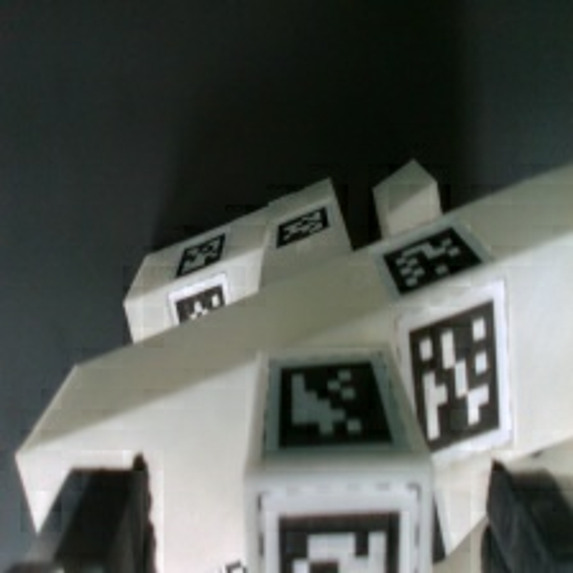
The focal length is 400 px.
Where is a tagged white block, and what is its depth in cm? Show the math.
Location: (341, 469)
Opposite edges: (251, 461), (428, 461)
Span in the image = 428 − 251 = 177 px
Real span ≈ 3.1 cm
Depth = focal length × real span ÷ span in the image = 400 × 3.1 ÷ 177 = 7.0 cm
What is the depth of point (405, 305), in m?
0.103
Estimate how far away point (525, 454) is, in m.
0.110
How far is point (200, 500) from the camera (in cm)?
10.9
